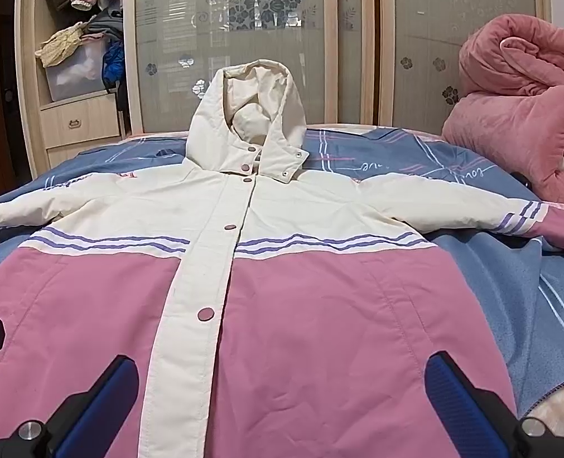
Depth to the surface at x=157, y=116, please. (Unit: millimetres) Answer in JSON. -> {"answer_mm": 1276}
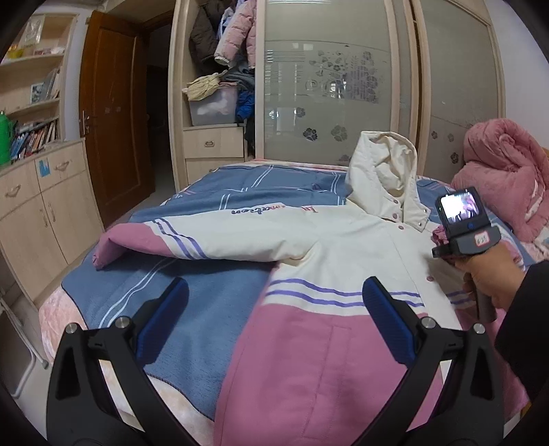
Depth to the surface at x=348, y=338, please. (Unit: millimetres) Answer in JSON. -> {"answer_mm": 199}
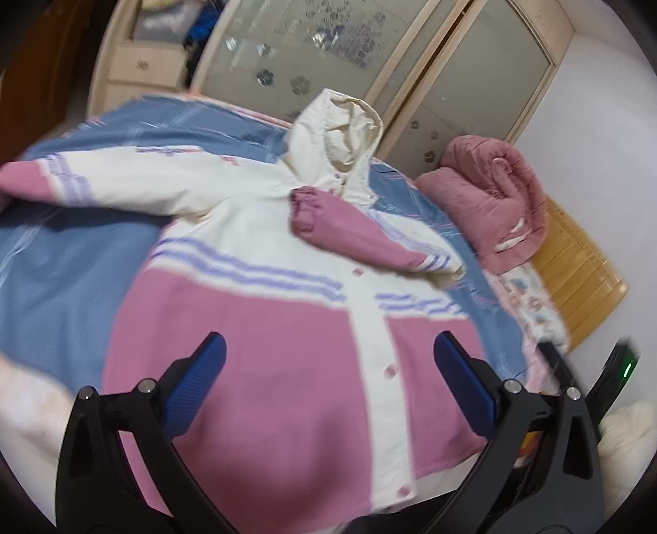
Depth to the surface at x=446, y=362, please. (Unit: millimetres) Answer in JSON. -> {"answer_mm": 95}
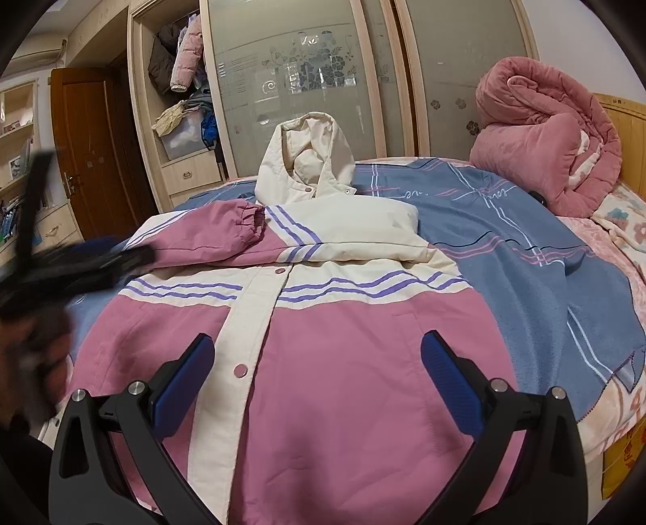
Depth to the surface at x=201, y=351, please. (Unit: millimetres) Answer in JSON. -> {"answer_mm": 97}
